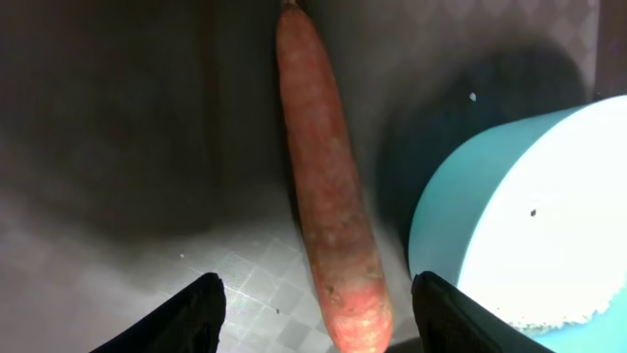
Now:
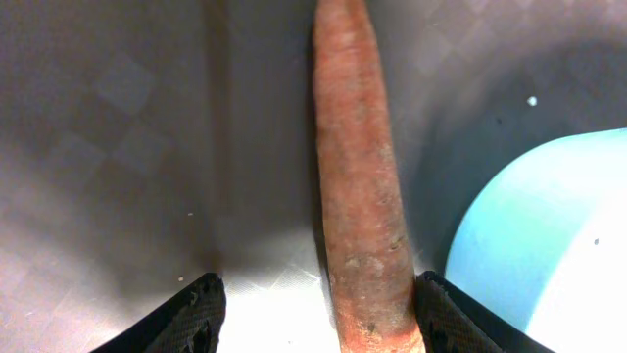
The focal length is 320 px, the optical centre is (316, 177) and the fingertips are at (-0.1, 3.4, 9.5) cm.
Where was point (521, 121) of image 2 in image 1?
[465, 112]
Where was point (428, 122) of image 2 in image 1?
[387, 118]
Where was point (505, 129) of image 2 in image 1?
[451, 121]
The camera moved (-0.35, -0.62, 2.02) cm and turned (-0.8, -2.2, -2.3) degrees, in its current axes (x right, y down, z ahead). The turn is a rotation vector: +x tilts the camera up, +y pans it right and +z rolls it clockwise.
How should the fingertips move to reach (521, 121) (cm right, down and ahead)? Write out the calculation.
Same point in image 1: (465, 112)
Lens distortion: small
Without the rotation = (465, 112) rotated by (0.8, 2.2, 2.3) degrees = (483, 112)
Shift in x = 483 − 521 = -38 px
Pixels from centre = 483 − 316 = 167 px
Depth = (focal length × move right − pixels from centre × move ahead) / shift = (320 × (-0.35) − 167 × 2.02) / (-38) = (-112 − 337.34) / (-38) = -449.34 / (-38) = 11.8 cm
Right of the camera = (x − centre x) × depth / focal length = (521 − 316) × 11.8 / 320 = 7.6 cm
Down from the camera = (y − centre y) × depth / focal length = (121 − 177) × 11.8 / 320 = -2.1 cm
Offset = (right, down, depth) − fingertips = (7.6, -2.1, 11.8) − (-0.1, 3.4, 9.5) = (7.7, -5.5, 2.3) cm
Between the fingers? no
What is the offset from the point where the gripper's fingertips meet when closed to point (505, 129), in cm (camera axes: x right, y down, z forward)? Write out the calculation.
Same point in image 1: (451, 121)
Lens distortion: small
Without the rotation = (451, 121) rotated by (0.8, 2.2, 2.3) degrees = (468, 121)
Shift in x = 468 − 505 = -37 px
Pixels from centre = 468 − 316 = 152 px
Depth = (focal length × move right − pixels from centre × move ahead) / shift = (320 × (-0.35) − 152 × 2.02) / (-37) = (-112 − 307.04) / (-37) = -419.04 / (-37) = 11.3 cm
Right of the camera = (x − centre x) × depth / focal length = (505 − 316) × 11.3 / 320 = 6.7 cm
Down from the camera = (y − centre y) × depth / focal length = (129 − 177) × 11.3 / 320 = -1.7 cm
Offset = (right, down, depth) − fingertips = (6.7, -1.7, 11.3) − (-0.1, 3.4, 9.5) = (6.8, -5.1, 1.8) cm
Between the fingers? no
